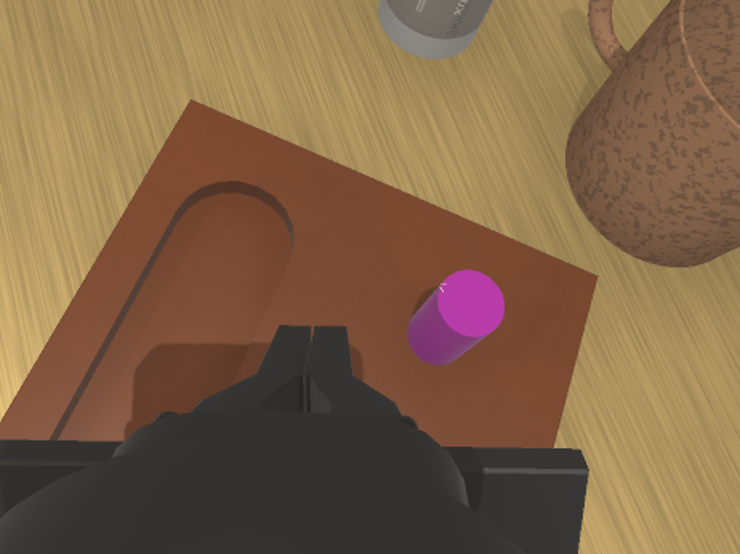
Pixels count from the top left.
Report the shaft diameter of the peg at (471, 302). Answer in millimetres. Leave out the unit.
22
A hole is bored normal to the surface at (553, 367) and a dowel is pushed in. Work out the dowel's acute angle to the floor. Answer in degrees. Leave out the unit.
90
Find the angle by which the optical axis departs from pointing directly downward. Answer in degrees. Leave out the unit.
22
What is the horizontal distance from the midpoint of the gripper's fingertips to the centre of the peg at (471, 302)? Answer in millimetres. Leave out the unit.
64
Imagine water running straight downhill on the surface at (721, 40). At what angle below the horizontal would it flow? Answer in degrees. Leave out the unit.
89
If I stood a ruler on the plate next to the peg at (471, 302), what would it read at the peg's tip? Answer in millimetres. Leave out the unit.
40
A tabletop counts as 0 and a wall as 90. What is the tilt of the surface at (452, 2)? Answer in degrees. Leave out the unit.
90
